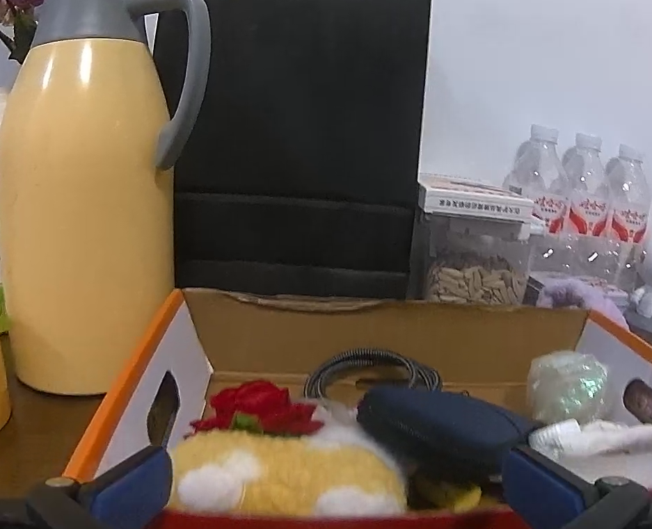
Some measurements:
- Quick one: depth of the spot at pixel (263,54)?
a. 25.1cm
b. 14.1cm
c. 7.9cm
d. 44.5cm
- d.
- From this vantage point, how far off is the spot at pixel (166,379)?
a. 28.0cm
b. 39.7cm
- a.
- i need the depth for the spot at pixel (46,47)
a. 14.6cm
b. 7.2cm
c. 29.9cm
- c.
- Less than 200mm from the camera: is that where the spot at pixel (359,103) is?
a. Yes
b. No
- b.
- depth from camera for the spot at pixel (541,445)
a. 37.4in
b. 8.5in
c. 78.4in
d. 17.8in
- b.
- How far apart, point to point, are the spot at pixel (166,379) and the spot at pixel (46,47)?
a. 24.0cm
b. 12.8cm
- a.
